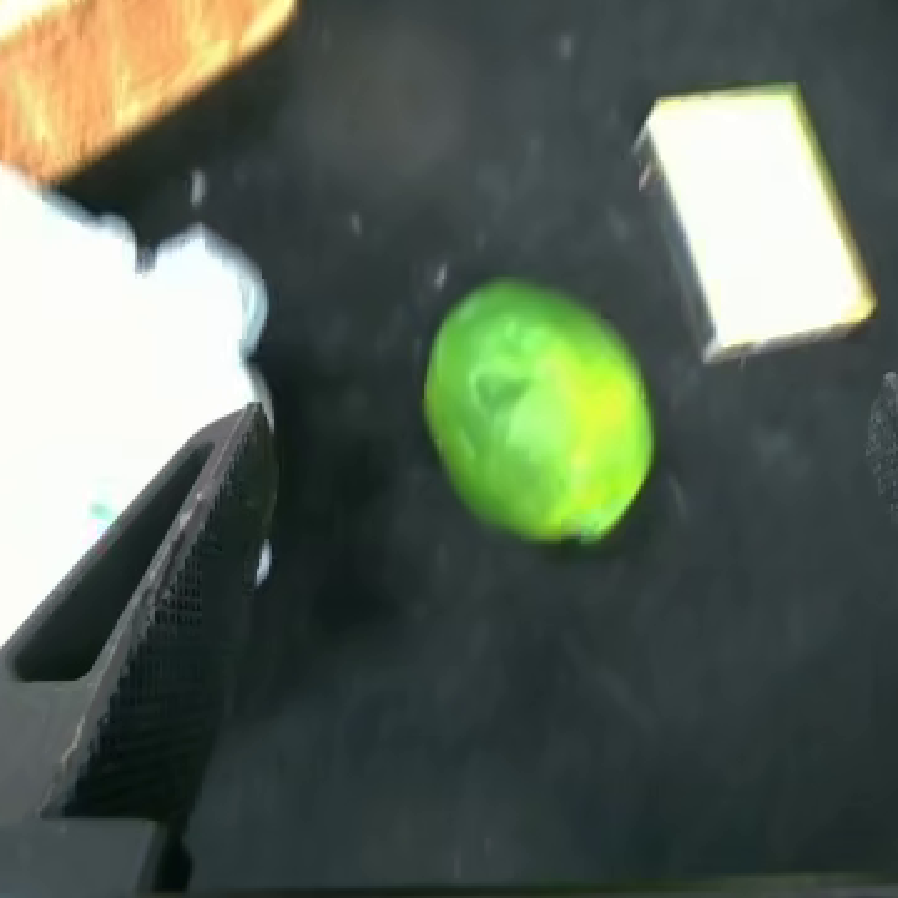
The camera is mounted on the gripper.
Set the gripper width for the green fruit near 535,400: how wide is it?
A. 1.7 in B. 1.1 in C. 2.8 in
C.
